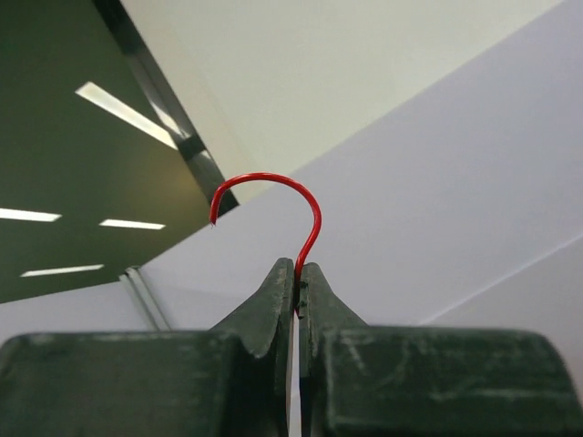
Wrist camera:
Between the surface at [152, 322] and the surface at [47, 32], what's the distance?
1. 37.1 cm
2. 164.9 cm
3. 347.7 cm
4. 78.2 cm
4
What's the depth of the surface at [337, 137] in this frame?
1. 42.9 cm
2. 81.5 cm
2
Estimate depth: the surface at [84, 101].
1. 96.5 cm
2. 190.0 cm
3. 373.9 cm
1
